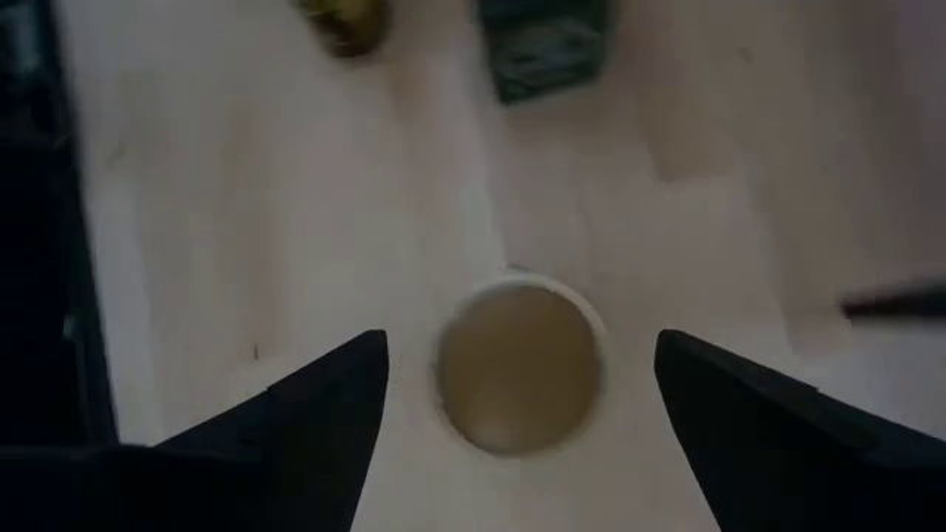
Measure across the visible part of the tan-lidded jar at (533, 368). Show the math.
Physical span ≈ 5.0 cm
Endpoints: (436, 344), (602, 386)
Span in the image = √((602 - 436)² + (386 - 344)²) = 171 px
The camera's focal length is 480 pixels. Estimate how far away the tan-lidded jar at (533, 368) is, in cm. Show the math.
Depth = focal length · physical span / span in the image = 480 · 5.0 / 171 = 14.0 cm
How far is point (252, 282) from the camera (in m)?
0.279
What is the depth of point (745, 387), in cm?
7.5
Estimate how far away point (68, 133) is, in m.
0.296
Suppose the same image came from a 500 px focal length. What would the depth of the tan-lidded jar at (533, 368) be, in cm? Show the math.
Depth = focal length · physical span / span in the image = 500 · 5.0 / 171 = 14.6 cm
